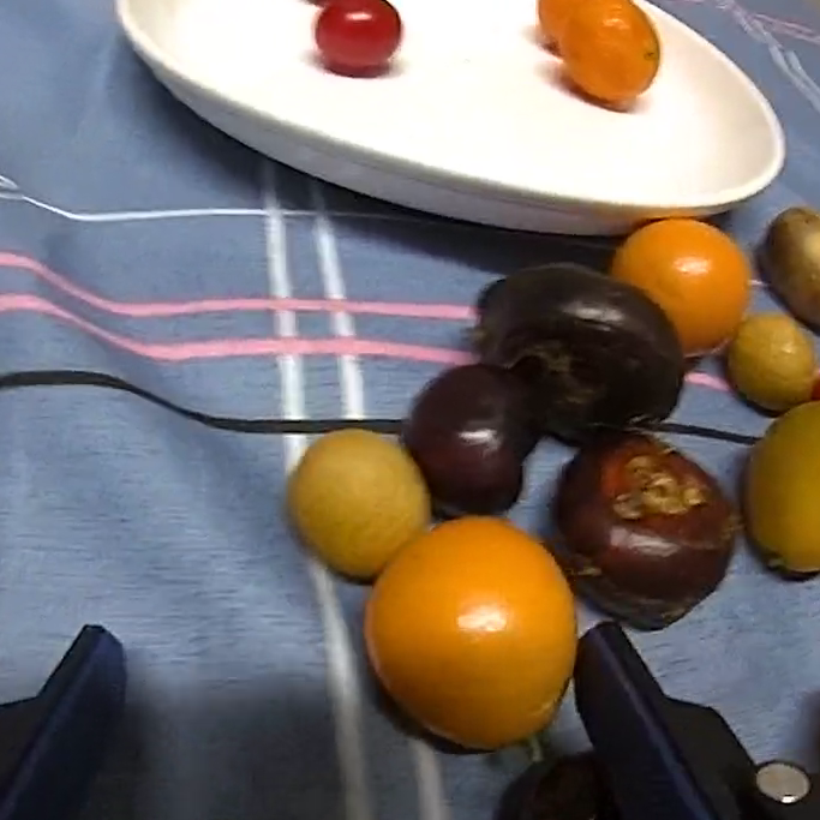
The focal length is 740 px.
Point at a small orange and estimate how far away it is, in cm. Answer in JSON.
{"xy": [473, 612], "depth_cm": 10.8}
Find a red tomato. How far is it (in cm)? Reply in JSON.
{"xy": [359, 33], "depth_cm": 23.1}
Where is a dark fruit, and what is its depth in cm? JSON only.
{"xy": [646, 531], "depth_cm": 13.4}
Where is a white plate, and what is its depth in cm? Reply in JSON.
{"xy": [473, 125], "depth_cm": 23.9}
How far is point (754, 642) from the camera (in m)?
0.143
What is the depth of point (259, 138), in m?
0.187
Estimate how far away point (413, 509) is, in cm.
13.4
